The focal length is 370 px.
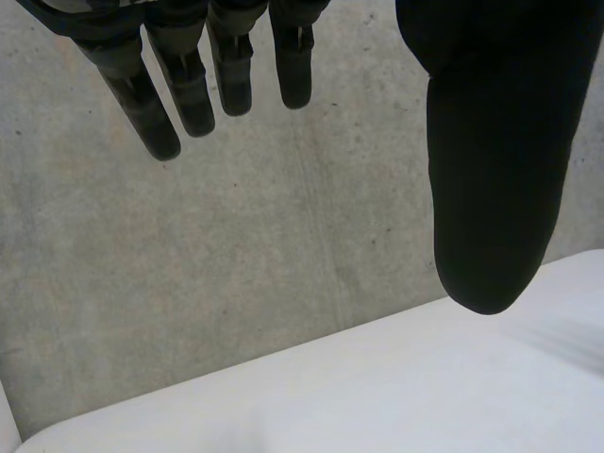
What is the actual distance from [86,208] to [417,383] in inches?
22.55

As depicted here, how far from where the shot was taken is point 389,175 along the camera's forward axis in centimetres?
72.9

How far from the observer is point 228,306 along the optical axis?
26.39 inches

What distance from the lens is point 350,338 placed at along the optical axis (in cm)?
68.0

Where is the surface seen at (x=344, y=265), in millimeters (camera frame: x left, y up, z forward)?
(-81, -70, 719)

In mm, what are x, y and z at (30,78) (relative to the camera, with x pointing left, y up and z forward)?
(427, 237, 576)

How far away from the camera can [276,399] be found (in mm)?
529

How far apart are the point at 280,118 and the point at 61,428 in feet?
2.070

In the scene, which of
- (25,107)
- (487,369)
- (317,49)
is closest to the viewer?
(487,369)

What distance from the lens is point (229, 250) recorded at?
665mm

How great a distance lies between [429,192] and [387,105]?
0.195 m

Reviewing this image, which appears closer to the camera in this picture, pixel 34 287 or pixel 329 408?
pixel 329 408

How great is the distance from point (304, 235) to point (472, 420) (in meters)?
0.401

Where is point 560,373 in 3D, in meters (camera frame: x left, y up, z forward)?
(-0.305, -0.171, 0.436)

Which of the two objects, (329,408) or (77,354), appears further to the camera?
(77,354)

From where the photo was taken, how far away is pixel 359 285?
728mm

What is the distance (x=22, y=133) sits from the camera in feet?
1.896

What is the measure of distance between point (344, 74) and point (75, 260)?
575mm

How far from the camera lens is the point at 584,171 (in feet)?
2.771

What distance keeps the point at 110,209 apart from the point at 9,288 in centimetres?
19.9

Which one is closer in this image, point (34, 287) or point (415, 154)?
point (34, 287)

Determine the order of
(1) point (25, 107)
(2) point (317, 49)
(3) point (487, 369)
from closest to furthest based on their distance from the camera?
(3) point (487, 369)
(1) point (25, 107)
(2) point (317, 49)

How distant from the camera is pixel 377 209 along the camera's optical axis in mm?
727
